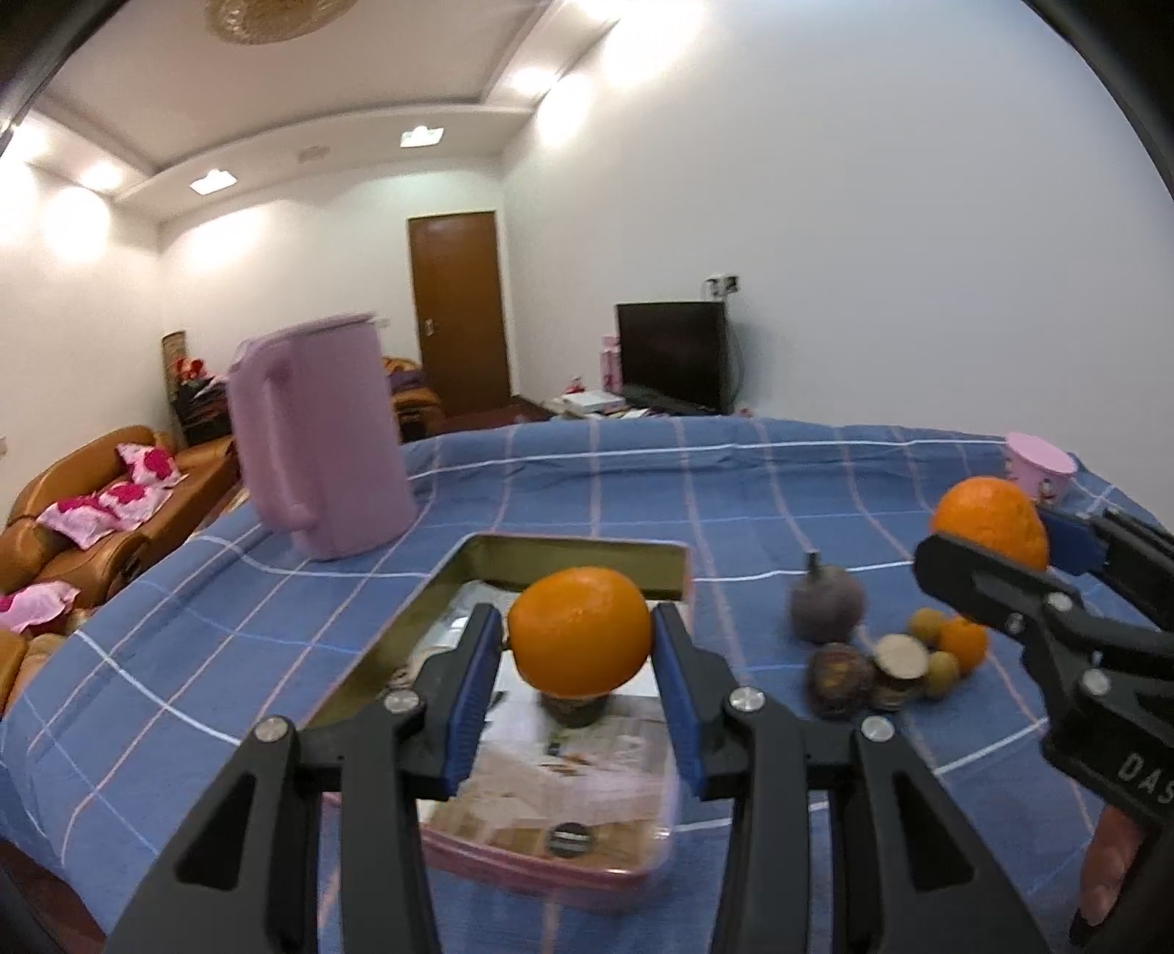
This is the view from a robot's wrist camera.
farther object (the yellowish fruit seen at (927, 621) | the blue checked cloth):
the blue checked cloth
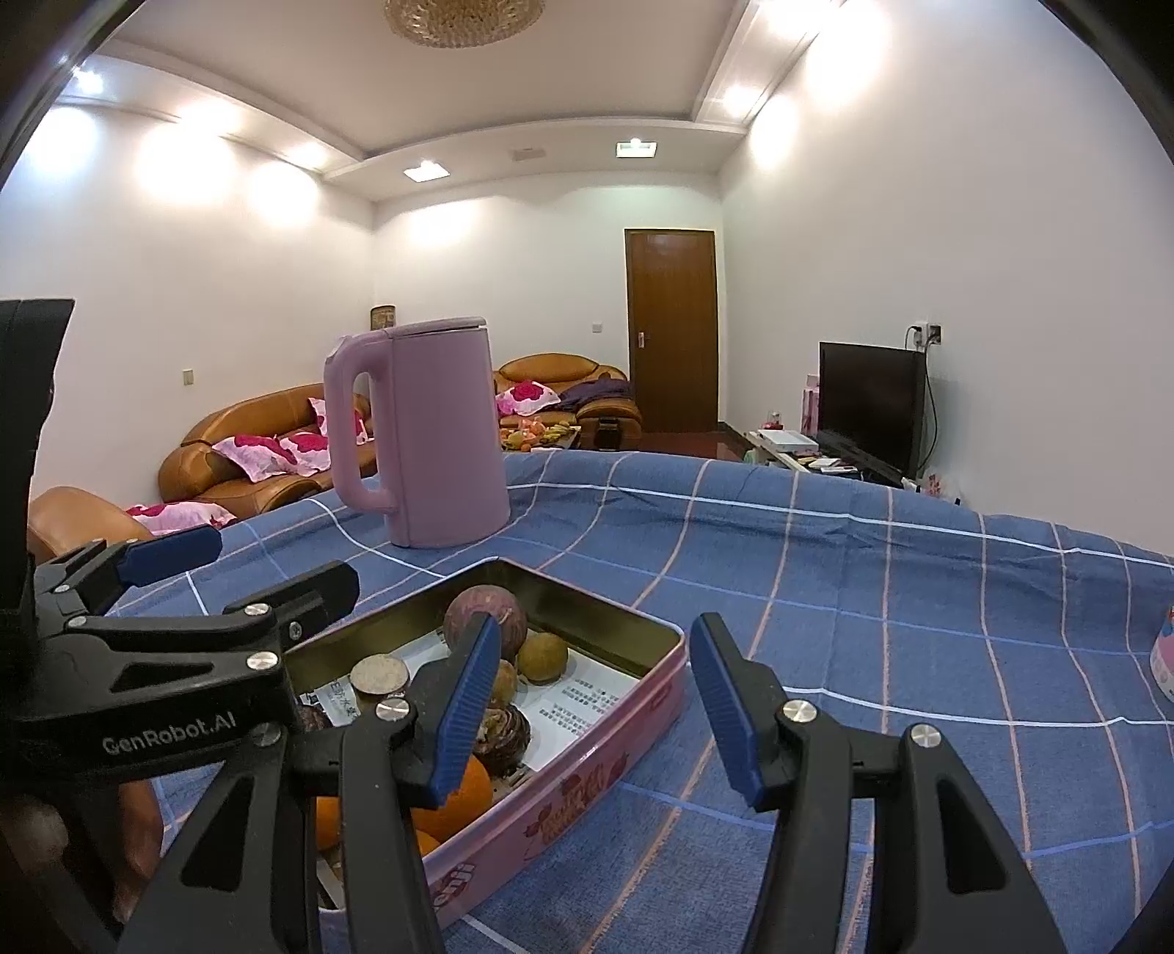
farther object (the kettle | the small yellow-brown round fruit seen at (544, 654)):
the kettle
